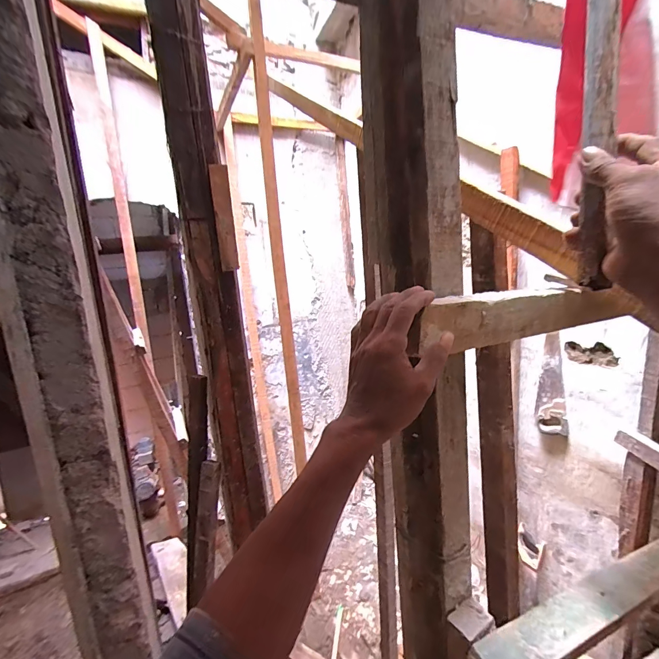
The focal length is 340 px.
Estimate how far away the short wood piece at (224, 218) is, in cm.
98.2
